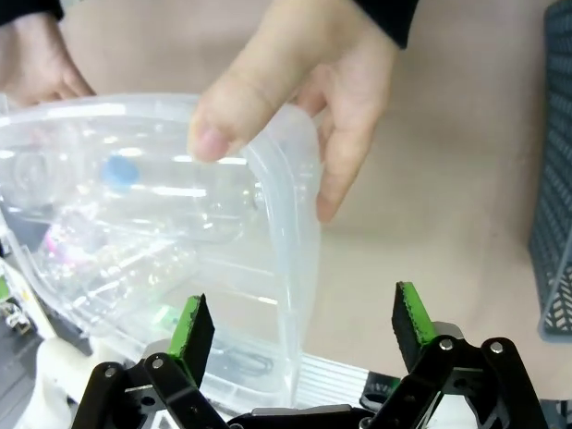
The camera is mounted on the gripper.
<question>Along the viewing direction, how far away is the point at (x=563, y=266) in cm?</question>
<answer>19.7</answer>
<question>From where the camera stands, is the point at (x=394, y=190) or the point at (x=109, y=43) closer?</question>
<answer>point at (x=394, y=190)</answer>
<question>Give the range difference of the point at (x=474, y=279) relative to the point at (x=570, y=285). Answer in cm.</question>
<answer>9.8</answer>
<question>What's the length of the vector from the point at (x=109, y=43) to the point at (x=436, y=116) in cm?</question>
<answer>46.0</answer>
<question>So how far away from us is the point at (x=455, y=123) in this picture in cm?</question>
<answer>29.6</answer>
